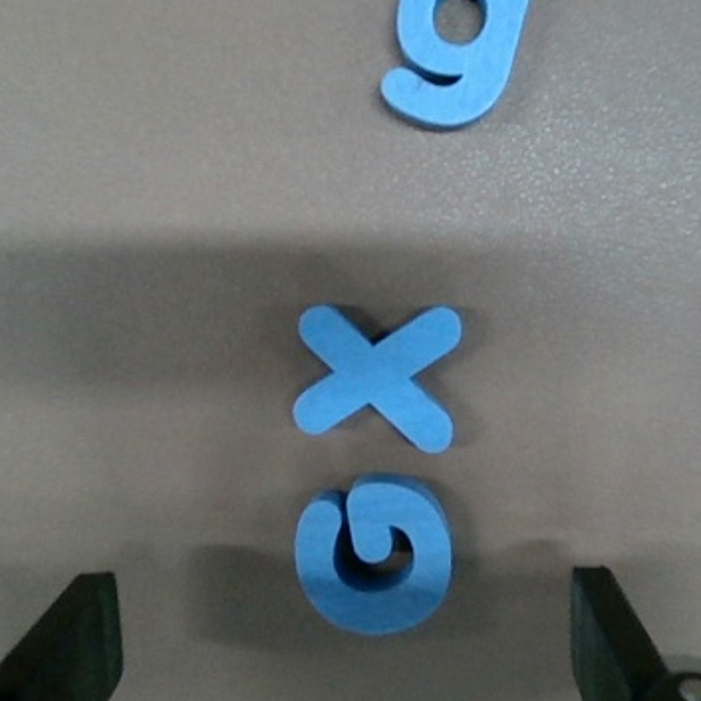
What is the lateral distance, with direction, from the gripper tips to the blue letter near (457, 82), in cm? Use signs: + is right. 2.2
